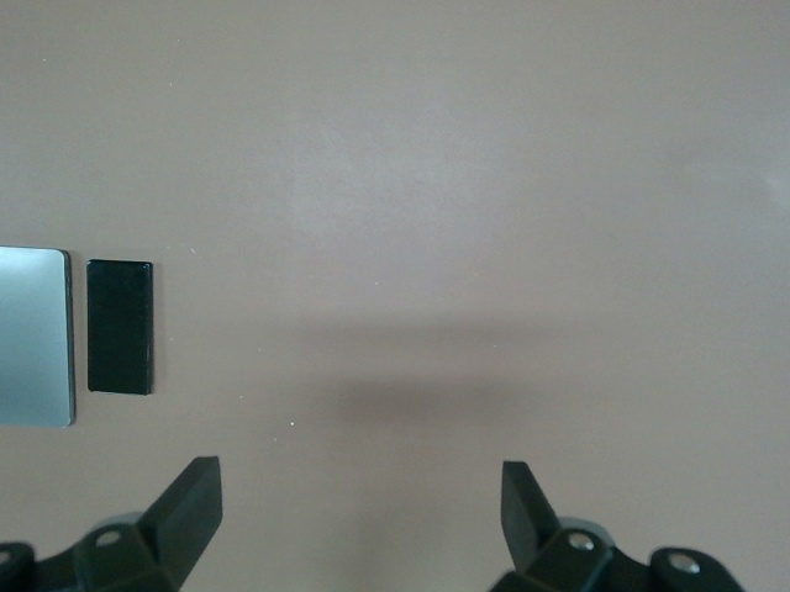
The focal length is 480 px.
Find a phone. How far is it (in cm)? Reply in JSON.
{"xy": [119, 324], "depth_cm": 55.0}
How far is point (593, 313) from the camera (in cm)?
55.7
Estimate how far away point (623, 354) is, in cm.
56.3
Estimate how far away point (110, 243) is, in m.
0.547
